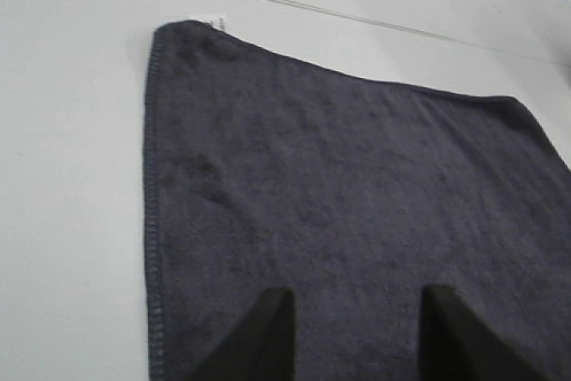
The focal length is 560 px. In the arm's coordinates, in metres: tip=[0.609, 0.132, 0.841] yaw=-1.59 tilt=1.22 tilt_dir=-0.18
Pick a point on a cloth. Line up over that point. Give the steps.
Cloth: at (352, 192)
Spot straight below the gripper: below the picture
Gap right in the picture ≈ 0.052 m
Gap up in the picture ≈ 0.170 m
Picture right, in the arm's axes = (cos(yaw), sin(yaw)) = (cos(-1.59), sin(-1.59)) = (-0.019, -1.000)
Picture up, in the arm's axes = (-sin(yaw), cos(yaw)) = (1.000, -0.019)
Move = gap right · picture right + gap up · picture up = 0.052 · (-0.019, -1.000) + 0.170 · (1.000, -0.019) = (0.169, -0.055) m
Target = tip + move = (0.609, 0.132) + (0.169, -0.055) = (0.778, 0.077) m
Length of the move = √(0.169² + (-0.055)²) = 0.178 m
Lined up before moving (within 0.02 m)? 0.178 ≥ 0.02, so no
